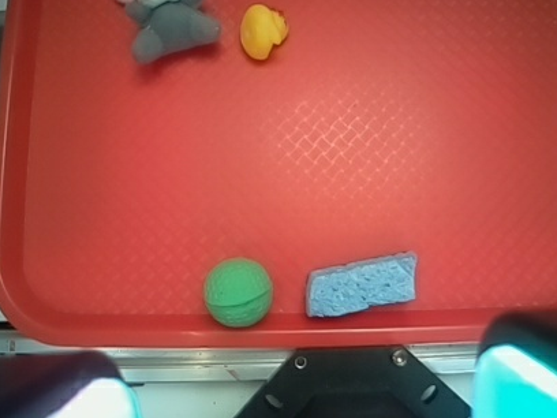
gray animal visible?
Yes
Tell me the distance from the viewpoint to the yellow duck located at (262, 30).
Around 28.6 cm
